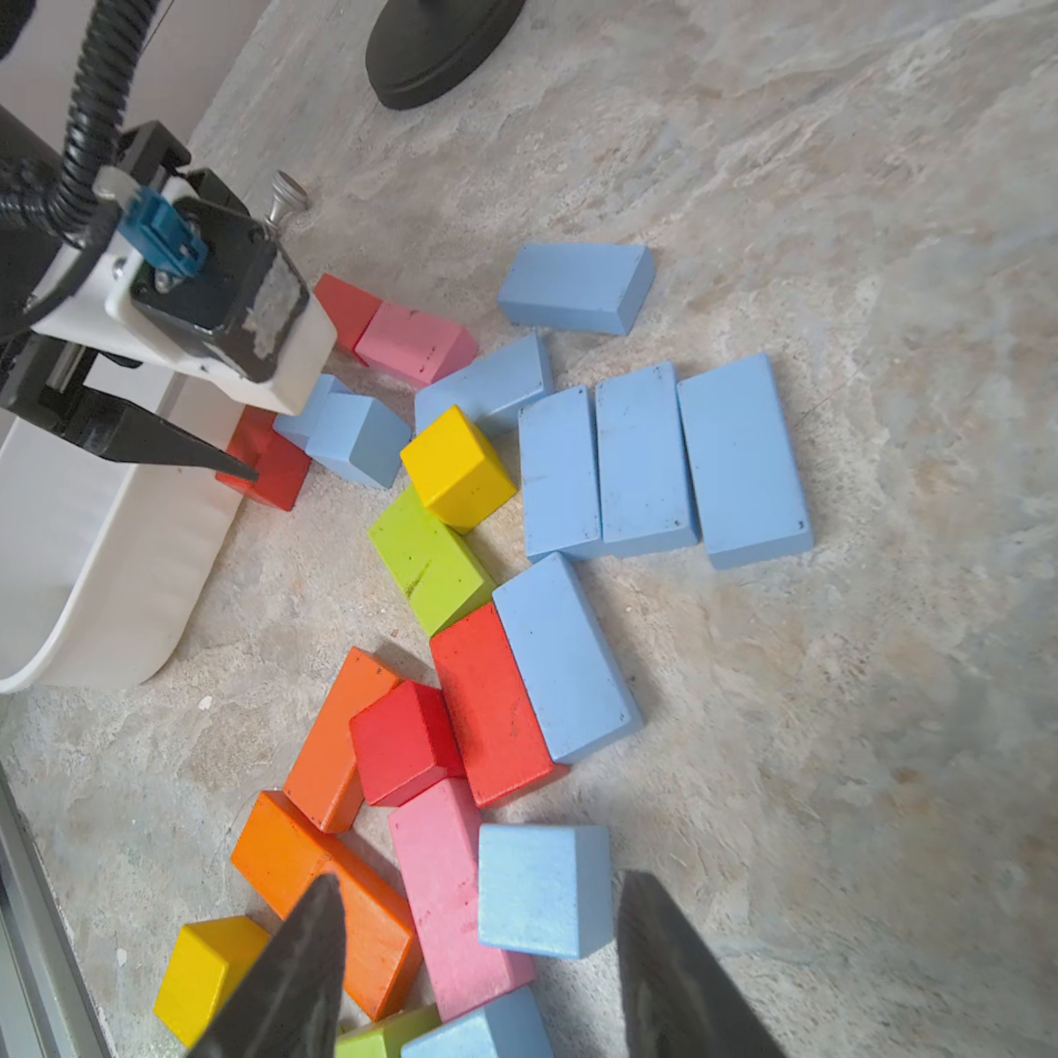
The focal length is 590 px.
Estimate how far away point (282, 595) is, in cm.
29.7
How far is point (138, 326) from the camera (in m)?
0.165
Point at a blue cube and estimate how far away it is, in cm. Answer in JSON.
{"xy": [544, 868], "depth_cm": 16.6}
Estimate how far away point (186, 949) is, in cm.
21.9
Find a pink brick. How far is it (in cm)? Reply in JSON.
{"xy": [414, 346], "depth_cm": 28.3}
